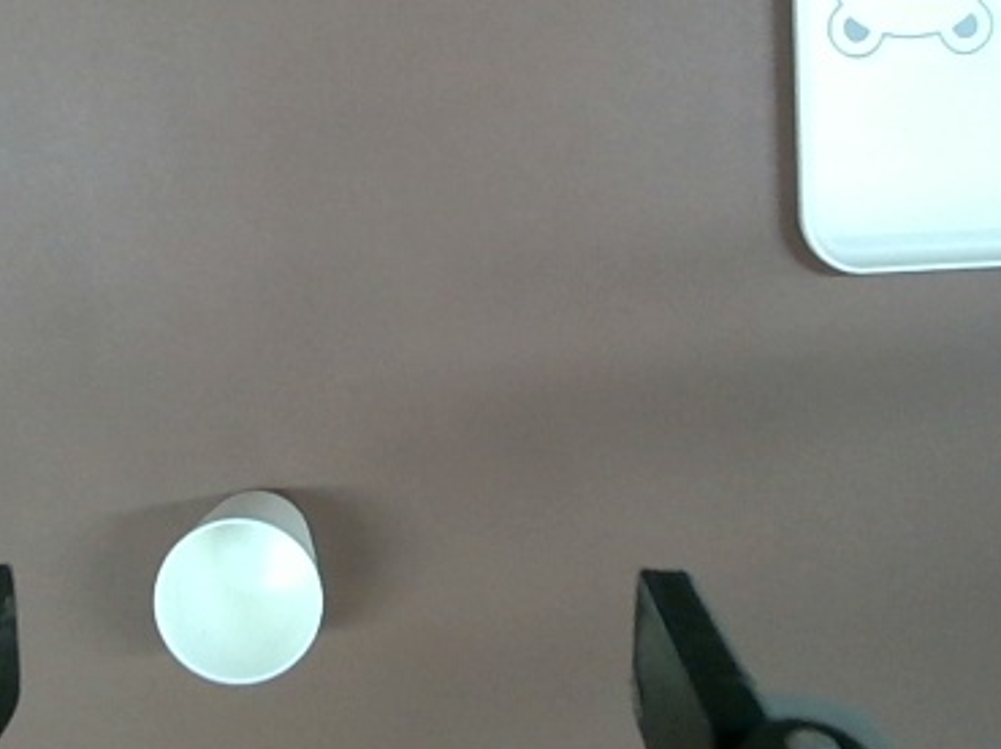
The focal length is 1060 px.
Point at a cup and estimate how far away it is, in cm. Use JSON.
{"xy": [240, 584], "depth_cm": 47.4}
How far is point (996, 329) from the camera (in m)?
0.579
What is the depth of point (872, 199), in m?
0.569
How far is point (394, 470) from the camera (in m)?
0.563
